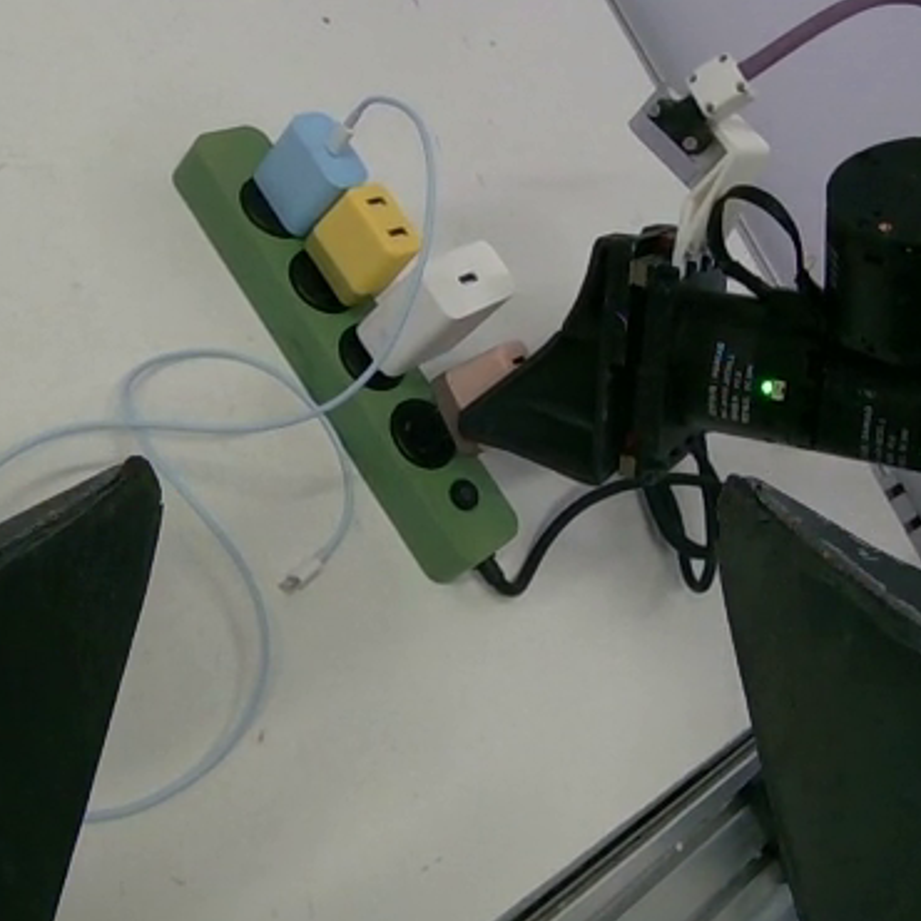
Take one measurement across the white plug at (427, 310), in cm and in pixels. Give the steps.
Real size ≈ 7.5 cm
Endpoints: (372, 353), (499, 257)
Size in pixels = sqrt((499 - 372)^2 + (353 - 257)^2) = 159 px
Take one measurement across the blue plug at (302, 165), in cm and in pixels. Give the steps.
Real size ≈ 4.1 cm
Endpoints: (278, 140), (334, 200)
Size in pixels = sqrt((334 - 278)^2 + (200 - 140)^2) = 82 px
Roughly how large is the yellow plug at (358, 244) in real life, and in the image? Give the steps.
Real size ≈ 4.9 cm
Endpoints: (320, 270), (405, 214)
Size in pixels = sqrt((405 - 320)^2 + (270 - 214)^2) = 102 px
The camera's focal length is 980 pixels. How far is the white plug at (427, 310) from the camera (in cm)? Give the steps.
Distance = focal length * real size / size in pixels = 980 * 7.5 / 159 = 46.2 cm
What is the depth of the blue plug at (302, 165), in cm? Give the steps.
Distance = focal length * real size / size in pixels = 980 * 4.1 / 82 = 49.0 cm
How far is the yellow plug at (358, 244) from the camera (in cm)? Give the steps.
Distance = focal length * real size / size in pixels = 980 * 4.9 / 102 = 47.1 cm
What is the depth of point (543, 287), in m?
0.622
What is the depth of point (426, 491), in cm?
45.6
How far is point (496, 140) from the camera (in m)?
0.667
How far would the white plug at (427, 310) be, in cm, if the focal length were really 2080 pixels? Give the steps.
Distance = focal length * real size / size in pixels = 2080 * 7.5 / 159 = 98.1 cm
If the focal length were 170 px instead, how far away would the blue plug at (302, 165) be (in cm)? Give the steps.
Distance = focal length * real size / size in pixels = 170 * 4.1 / 82 = 8.5 cm
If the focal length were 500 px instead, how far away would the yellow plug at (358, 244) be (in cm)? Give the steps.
Distance = focal length * real size / size in pixels = 500 * 4.9 / 102 = 24.0 cm
